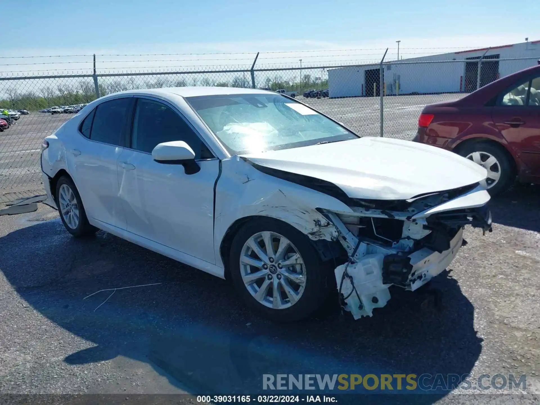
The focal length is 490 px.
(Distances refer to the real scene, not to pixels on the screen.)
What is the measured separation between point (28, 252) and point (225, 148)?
300 cm

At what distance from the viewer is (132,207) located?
4465mm

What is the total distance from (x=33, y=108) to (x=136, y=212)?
5.81 metres

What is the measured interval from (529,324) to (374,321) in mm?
1044

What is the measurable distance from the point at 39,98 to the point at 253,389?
307 inches

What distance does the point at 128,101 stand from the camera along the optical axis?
188 inches

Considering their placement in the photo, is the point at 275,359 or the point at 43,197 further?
the point at 43,197

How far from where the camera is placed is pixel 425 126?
6.65 metres

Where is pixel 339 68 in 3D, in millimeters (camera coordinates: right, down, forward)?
(1482, -2858, 10516)

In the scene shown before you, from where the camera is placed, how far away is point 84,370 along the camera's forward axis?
3135mm

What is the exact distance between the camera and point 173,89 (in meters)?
4.67

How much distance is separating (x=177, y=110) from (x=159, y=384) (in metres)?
2.23

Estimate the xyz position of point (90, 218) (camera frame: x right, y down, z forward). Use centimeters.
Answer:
(-190, 17, 522)

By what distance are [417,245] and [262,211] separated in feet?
3.42

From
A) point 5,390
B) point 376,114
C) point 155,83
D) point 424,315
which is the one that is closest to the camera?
point 5,390

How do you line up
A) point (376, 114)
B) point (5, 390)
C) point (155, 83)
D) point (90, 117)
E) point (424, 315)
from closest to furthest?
1. point (5, 390)
2. point (424, 315)
3. point (90, 117)
4. point (155, 83)
5. point (376, 114)

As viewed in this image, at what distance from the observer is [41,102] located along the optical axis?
8914 millimetres

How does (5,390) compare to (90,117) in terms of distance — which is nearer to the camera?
(5,390)

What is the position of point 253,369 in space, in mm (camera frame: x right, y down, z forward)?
(-103, 1034, 3043)

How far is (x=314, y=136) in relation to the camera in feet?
14.4

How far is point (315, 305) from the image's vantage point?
3275 millimetres

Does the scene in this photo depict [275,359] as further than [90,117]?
No

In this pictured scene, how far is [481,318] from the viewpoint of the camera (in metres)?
3.47
